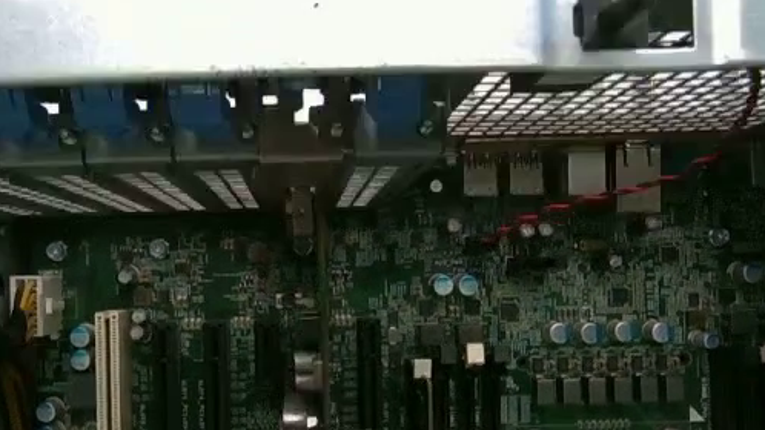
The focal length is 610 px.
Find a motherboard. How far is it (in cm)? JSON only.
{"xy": [469, 341], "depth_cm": 24.1}
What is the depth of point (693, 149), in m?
0.23
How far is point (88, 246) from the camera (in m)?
0.24
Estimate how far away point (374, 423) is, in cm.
24.1
